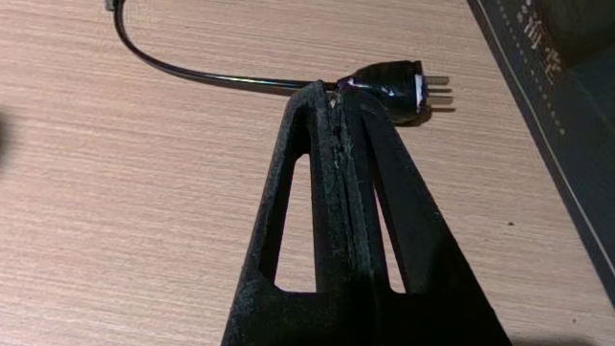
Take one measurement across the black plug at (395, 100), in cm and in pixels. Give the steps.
True size: about 3.3 cm
Edge pixels: (390, 62), (399, 124)
Size in the image = sqrt((399 - 390)^2 + (124 - 62)^2) = 63 px
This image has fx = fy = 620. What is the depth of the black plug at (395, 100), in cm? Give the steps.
Distance = focal length * true size / size in the image = 620 * 3.3 / 63 = 32.5 cm
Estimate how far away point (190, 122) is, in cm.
33.3
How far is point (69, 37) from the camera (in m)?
0.361
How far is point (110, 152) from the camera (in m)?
0.322
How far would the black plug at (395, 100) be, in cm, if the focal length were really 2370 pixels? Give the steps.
Distance = focal length * true size / size in the image = 2370 * 3.3 / 63 = 124.1 cm
